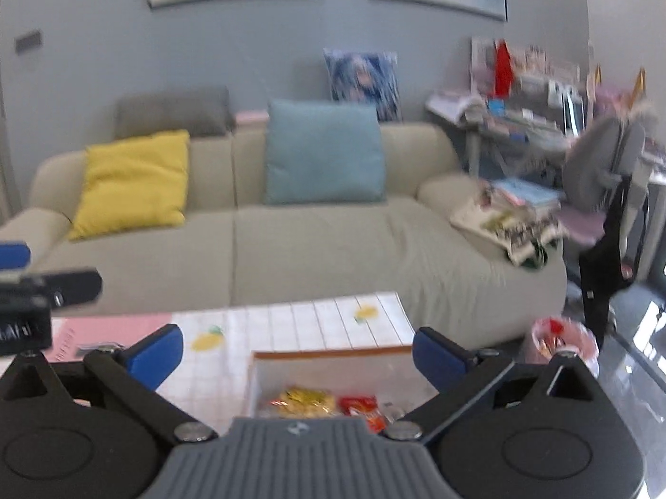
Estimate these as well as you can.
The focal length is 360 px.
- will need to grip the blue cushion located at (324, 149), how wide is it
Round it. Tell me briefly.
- It measures about 44 centimetres.
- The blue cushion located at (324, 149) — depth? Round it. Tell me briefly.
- Estimated at 129 centimetres.
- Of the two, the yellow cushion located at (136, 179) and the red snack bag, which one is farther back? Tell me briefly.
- The yellow cushion sits farther back.
